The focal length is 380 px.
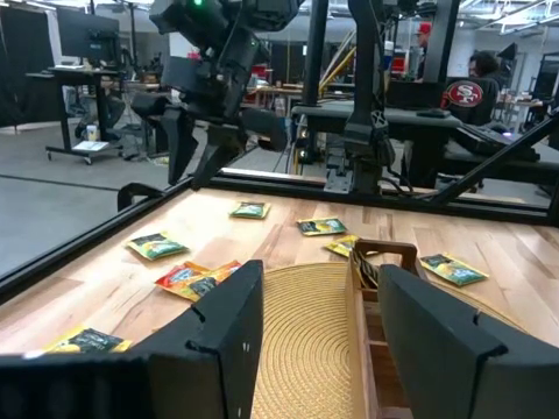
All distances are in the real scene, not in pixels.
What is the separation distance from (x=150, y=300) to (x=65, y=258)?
0.146m

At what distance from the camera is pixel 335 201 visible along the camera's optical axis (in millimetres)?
700

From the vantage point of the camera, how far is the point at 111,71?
362.2 cm

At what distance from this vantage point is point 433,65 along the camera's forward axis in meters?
1.072

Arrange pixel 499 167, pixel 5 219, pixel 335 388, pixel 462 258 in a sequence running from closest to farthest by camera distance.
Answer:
pixel 335 388 → pixel 462 258 → pixel 499 167 → pixel 5 219

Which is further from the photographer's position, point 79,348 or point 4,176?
point 4,176

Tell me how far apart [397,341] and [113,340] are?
32.7cm

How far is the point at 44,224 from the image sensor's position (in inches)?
88.34

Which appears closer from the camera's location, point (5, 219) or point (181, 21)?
point (181, 21)

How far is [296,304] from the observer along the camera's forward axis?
0.411 metres

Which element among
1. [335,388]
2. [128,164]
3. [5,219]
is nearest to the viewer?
[335,388]

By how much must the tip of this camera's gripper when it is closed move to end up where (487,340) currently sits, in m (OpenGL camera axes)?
(0.021, -0.002, 0.047)

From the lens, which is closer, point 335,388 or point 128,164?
point 335,388

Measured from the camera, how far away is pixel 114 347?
0.338 m

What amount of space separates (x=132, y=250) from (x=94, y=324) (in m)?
0.150

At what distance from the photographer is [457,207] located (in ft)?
2.229

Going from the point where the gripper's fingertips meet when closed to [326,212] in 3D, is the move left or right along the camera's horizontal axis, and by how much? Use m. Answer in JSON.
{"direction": "right", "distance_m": 0.068}

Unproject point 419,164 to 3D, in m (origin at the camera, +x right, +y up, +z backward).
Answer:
(0.350, 0.112, -0.928)

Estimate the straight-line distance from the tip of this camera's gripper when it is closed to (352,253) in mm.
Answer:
319

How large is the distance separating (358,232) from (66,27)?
3877 mm

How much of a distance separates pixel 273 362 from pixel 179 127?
24.9cm

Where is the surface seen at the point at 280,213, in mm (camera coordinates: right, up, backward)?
(2, -7, -637)

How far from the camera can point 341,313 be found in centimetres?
40.0

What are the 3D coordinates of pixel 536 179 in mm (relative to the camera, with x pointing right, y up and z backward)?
(558, 65, -794)

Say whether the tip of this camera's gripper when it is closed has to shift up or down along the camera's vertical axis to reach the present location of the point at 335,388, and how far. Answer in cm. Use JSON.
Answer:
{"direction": "down", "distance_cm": 12.8}

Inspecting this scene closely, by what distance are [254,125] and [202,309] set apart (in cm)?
36.2

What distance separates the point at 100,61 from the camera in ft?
11.829
